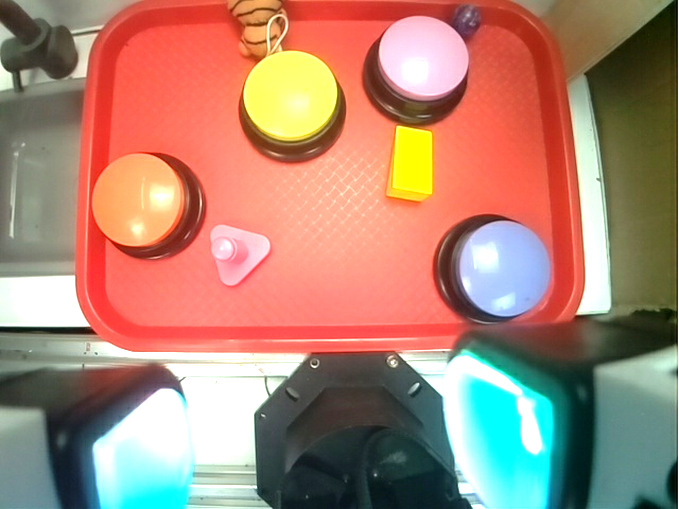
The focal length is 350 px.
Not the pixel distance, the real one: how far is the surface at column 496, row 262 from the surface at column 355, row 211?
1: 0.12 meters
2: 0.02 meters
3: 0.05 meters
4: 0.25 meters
1
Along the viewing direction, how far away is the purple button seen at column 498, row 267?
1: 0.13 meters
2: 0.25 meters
2
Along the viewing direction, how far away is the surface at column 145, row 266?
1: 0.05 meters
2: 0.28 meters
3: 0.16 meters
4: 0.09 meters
2
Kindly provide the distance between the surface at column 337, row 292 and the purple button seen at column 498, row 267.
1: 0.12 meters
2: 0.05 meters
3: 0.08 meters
1
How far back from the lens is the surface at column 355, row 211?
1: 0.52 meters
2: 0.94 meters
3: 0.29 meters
3
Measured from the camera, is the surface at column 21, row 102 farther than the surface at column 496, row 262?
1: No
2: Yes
2
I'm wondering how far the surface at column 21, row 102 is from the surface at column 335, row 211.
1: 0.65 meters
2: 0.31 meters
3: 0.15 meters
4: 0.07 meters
2
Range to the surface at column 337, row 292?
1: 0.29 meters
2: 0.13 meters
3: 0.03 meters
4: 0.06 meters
1
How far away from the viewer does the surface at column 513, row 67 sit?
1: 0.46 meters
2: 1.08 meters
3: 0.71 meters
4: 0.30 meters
4
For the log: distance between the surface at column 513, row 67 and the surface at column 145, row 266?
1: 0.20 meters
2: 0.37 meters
2
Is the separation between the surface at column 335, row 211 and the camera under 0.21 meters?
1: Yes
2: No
2
